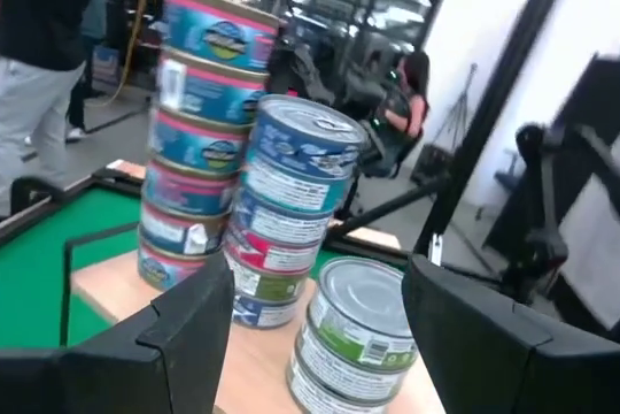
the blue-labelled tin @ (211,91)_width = 39 mm
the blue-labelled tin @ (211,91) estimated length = 76 mm
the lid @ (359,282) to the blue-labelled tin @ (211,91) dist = 175 mm
